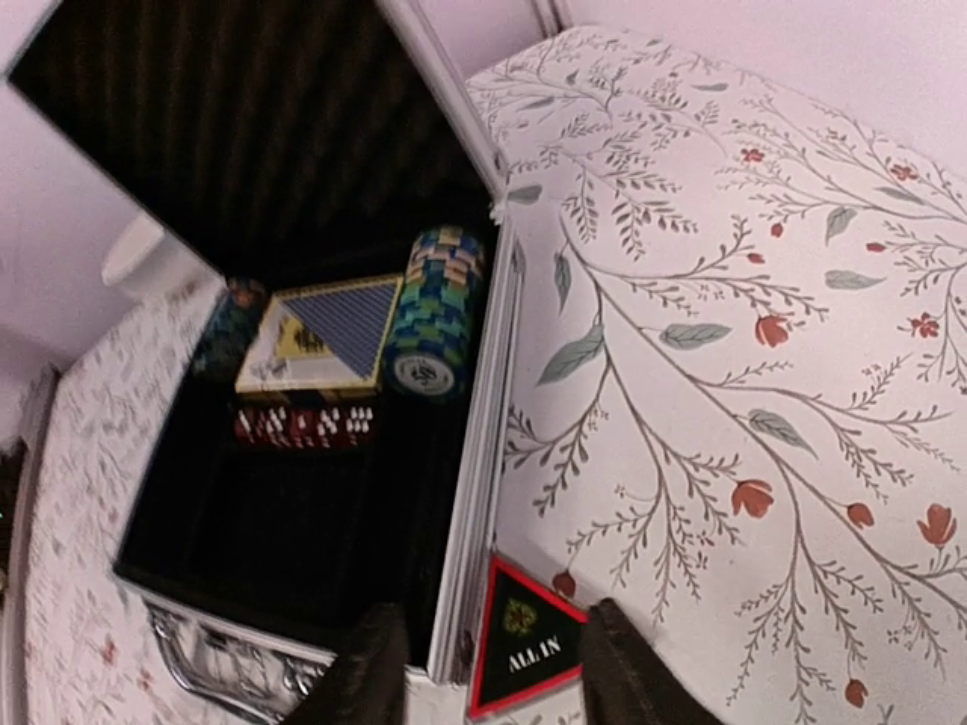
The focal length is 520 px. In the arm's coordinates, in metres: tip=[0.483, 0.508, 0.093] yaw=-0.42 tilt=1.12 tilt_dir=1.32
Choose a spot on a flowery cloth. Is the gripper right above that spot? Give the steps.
Flowery cloth: at (736, 456)
Where the gripper would land: (575, 650)
Offset right in the picture ≈ 0.068 m
Offset up in the picture ≈ 0.060 m
Picture right, in the arm's axes = (cos(yaw), sin(yaw)) = (cos(-0.42), sin(-0.42)) = (0.913, -0.408)
Picture up, in the arm's axes = (-sin(yaw), cos(yaw)) = (0.408, 0.913)
Move = offset right * picture right + offset up * picture up = 0.068 * (0.913, -0.408) + 0.060 * (0.408, 0.913) = (0.087, 0.027) m
Target = tip + move = (0.483, 0.508) + (0.087, 0.027) = (0.570, 0.535) m
Length of the move = sqrt(0.087^2 + 0.027^2) = 0.091 m
Lined up (within 0.02 m)? 0.091 >= 0.02, so no
